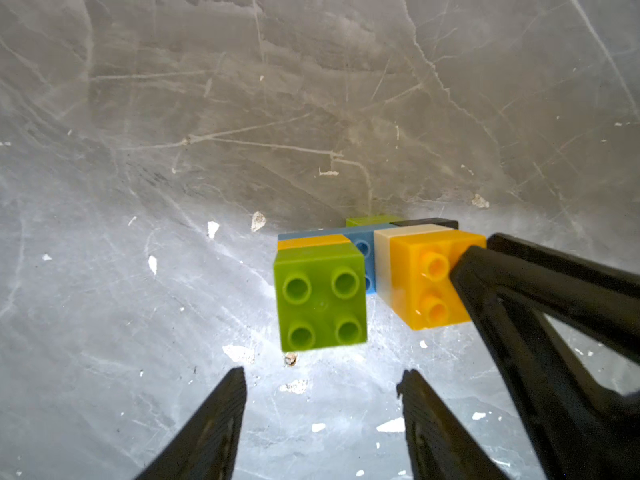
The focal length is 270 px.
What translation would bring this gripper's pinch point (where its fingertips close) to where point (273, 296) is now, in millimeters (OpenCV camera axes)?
(-33, -11, 94)

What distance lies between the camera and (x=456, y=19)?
182 mm

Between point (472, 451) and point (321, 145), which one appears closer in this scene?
point (472, 451)

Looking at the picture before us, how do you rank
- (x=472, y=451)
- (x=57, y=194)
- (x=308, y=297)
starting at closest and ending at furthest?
(x=472, y=451), (x=308, y=297), (x=57, y=194)

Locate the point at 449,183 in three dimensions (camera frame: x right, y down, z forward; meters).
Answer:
(0.096, -0.040, 0.199)

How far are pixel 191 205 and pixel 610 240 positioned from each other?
1.108ft

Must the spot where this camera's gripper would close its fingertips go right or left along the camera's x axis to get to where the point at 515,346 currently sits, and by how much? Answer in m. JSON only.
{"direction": "right", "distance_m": 0.063}

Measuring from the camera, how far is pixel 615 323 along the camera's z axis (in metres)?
0.07

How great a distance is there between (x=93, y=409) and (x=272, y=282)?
0.469 feet

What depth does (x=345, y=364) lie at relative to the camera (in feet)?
0.68

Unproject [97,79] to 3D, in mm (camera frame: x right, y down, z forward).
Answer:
(-130, -88, 154)

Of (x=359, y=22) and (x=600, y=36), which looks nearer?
(x=359, y=22)

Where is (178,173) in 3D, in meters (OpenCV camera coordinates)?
(-0.090, -0.040, 0.168)

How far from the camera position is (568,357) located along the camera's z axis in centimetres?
8.8

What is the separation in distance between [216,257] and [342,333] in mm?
115

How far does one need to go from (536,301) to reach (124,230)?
208 millimetres

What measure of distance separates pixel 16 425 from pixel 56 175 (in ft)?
0.51

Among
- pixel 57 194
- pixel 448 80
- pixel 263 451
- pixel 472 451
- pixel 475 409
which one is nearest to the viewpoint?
pixel 472 451

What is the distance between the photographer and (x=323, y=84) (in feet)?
0.57

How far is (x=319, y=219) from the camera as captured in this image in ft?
0.61

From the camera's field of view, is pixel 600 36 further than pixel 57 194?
Yes

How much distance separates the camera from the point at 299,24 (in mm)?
167

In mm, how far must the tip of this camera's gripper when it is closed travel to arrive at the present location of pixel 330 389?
126

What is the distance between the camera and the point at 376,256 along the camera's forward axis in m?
0.13

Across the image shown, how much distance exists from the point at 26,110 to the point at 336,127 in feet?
0.59

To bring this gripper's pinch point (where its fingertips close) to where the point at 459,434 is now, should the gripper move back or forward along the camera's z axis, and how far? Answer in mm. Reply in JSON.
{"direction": "back", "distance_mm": 29}

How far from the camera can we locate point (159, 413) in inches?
7.48
